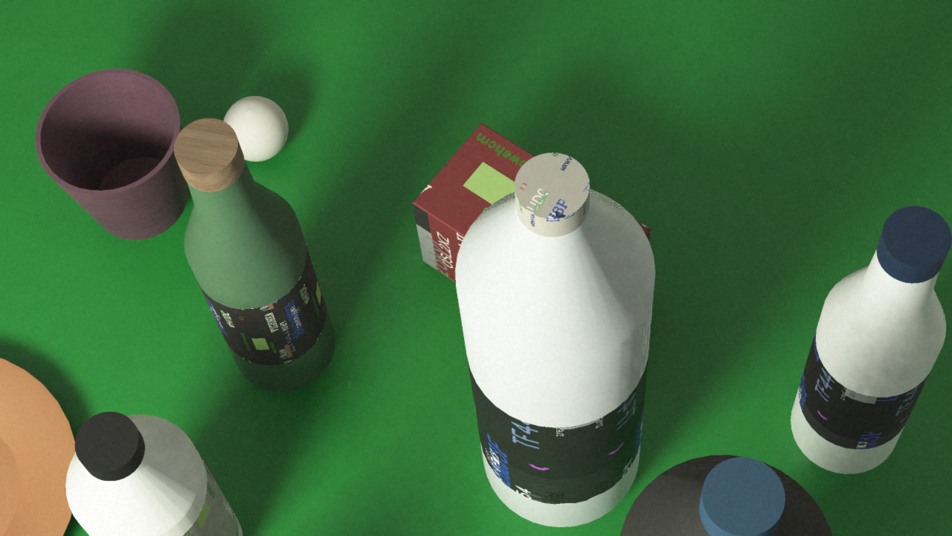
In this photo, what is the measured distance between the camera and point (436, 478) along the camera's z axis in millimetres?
956

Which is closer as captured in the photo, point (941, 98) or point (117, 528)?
point (117, 528)

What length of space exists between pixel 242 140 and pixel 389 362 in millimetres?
163

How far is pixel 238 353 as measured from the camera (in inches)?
37.36

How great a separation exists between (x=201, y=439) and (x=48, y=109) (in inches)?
8.25

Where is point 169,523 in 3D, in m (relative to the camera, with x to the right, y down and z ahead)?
(-0.148, 0.124, 0.826)

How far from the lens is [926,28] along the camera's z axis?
1.068 metres

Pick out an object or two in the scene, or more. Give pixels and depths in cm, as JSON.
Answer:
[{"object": "bottle", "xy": [143, 481], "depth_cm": 81.0}, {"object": "cup", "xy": [116, 151], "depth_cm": 104.4}]

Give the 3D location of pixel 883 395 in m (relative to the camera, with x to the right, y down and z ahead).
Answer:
(0.200, 0.063, 0.839)

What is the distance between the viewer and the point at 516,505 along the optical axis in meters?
0.931

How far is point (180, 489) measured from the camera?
0.826m

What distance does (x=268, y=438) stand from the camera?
0.973 meters

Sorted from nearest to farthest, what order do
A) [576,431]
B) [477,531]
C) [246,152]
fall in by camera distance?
1. [576,431]
2. [477,531]
3. [246,152]

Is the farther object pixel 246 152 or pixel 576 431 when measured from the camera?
pixel 246 152

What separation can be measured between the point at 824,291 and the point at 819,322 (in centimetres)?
15.5

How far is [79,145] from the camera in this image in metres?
1.018

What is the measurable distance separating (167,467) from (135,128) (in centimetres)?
28.3

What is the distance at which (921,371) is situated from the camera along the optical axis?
0.822 metres
